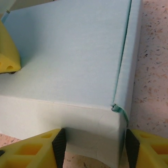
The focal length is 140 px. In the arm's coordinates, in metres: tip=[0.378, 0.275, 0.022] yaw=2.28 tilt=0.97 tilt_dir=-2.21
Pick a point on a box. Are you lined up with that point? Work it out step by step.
Box: at (69, 52)
Where the gripper would land if it went straight down: (95, 136)
Error right in the image ~ -0.010 m
Error up in the image ~ 0.053 m
Image right, in the arm's axes = (cos(yaw), sin(yaw)) = (cos(2.28), sin(2.28)) = (-0.651, 0.759)
Image up, in the arm's axes = (-sin(yaw), cos(yaw)) = (-0.759, -0.651)
Move = error right * image right + error up * image up = -0.010 * (-0.651, 0.759) + 0.053 * (-0.759, -0.651) = (-0.034, -0.042) m
Goal = tip + move = (0.378, 0.275) + (-0.034, -0.042) = (0.344, 0.233) m
Distance to move = sqrt((-0.034)**2 + (-0.042)**2) = 0.054 m
Lined up (within 0.02 m)? 0.054 >= 0.02, so no
